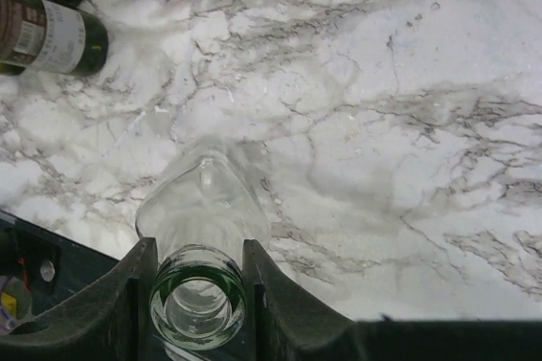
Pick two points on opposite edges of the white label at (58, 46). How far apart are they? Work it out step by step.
Actual span: about 6.6 cm
Edges: (54, 71), (67, 7)
Span in pixels = sqrt((67 - 54)^2 + (71 - 7)^2) = 65 px
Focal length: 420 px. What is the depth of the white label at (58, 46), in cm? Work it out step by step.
Depth = focal length * actual span / span in pixels = 420 * 6.6 / 65 = 42.6 cm
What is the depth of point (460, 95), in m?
0.284
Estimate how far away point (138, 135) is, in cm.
45.5
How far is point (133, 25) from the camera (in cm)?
45.0
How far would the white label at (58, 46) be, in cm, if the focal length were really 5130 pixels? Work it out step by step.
Depth = focal length * actual span / span in pixels = 5130 * 6.6 / 65 = 520.9 cm
